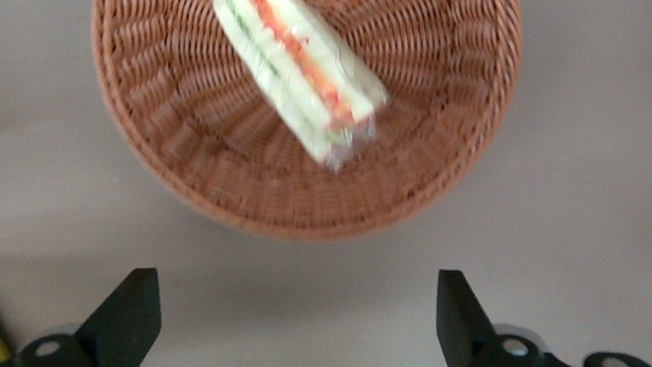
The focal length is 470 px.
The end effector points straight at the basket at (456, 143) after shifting 103 millimeters right and 6 millimeters up.
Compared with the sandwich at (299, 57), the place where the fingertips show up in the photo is lower.
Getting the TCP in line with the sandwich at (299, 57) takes 10 millimeters left and 71 millimeters up.
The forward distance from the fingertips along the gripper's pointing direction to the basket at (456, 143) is 197 millimeters.
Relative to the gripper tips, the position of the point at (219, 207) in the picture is higher.
